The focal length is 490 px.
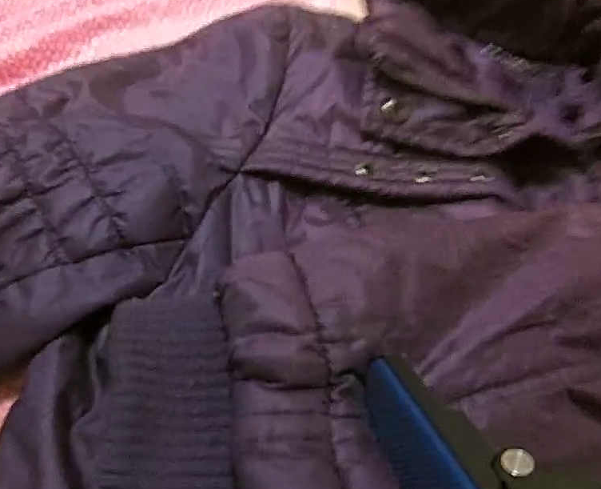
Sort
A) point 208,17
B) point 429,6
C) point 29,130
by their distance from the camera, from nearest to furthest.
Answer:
point 29,130 < point 429,6 < point 208,17

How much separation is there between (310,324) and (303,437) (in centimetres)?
2.5

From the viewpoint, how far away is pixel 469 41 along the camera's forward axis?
0.293 meters

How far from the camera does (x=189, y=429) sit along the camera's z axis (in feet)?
0.359

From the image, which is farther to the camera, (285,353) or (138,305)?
(138,305)

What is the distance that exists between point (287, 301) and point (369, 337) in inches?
0.86

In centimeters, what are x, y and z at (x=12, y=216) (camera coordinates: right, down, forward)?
(-9.0, -0.8, 13.6)

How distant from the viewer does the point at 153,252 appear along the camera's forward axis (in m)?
0.143

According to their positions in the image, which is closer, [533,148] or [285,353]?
[285,353]

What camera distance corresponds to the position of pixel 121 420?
0.108 m

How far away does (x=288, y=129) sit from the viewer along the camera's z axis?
0.198 m

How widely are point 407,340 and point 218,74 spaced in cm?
14.8

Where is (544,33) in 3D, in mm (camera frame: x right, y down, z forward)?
(187, -141, 302)

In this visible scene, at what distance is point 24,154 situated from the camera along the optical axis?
14.9 cm

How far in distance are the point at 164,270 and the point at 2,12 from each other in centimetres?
32.4

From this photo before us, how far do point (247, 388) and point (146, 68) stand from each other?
16.5 centimetres

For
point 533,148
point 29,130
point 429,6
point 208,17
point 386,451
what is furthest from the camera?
point 208,17

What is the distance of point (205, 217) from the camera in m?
0.159

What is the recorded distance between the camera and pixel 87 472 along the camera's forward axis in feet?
0.342

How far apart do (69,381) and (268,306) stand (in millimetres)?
58

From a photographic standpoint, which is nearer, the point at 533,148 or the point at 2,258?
the point at 2,258

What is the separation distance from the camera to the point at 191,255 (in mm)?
148

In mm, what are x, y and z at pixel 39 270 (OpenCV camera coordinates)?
(-77, 8, 132)
